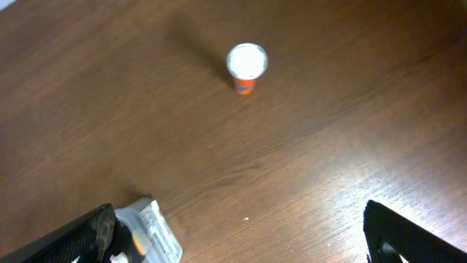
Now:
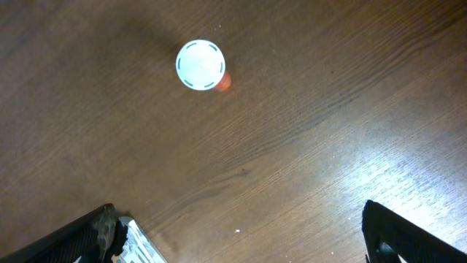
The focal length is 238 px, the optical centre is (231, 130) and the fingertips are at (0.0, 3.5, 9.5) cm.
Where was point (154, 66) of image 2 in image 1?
[190, 69]
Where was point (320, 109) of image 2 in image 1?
[324, 116]
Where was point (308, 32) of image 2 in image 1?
[318, 55]
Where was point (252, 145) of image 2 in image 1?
[266, 142]
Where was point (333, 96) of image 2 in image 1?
[335, 106]
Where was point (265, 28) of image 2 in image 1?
[284, 48]
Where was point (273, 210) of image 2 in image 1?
[279, 201]
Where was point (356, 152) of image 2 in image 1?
[352, 155]
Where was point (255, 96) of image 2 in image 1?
[271, 101]
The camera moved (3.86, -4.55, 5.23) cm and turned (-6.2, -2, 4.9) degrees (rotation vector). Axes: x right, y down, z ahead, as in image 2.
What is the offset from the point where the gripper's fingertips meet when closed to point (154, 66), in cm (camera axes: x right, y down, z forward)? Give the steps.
Same point in image 1: (190, 69)
Lens distortion: small
With the camera's turn undone = (190, 69) rotated by (6.2, 2, -4.9) degrees = (191, 45)
Shift in x = 191 - 154 = 37 px
Pixels from centre = 191 - 231 = -40 px
Depth = (focal length * move right - pixels from centre * move ahead) / shift = (238 * 3.86 - (-40) * 5.23) / 37 = (918.68 - (-209.2)) / 37 = 1127.88 / 37 = 30.5 cm
Right of the camera ~ -10.0 cm
Down from the camera ~ -8.3 cm
From the fingertips = (right, down, depth) - fingertips = (-10.0, -8.3, 30.5) - (0.0, 3.5, 9.5) = (-10.0, -11.8, 21.0) cm
Between the fingers? no
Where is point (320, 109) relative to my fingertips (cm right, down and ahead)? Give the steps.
Same point in image 1: (324, 116)
Lens distortion: small
With the camera's turn undone = (324, 116) rotated by (6.2, 2, -4.9) degrees = (332, 81)
Shift in y = 81 - 109 = -28 px
Pixels from centre = 81 - 130 = -49 px
Depth = (focal length * move down - pixels from centre * move ahead) / shift = (238 * (-4.55) - (-49) * 5.23) / (-28) = (-1082.9 - (-256.27)) / (-28) = -826.63 / (-28) = 29.5 cm
Right of the camera ~ 11.1 cm
Down from the camera ~ -2.7 cm
From the fingertips = (right, down, depth) - fingertips = (11.1, -2.7, 29.5) - (0.0, 3.5, 9.5) = (11.1, -6.2, 20.0) cm
Between the fingers? no
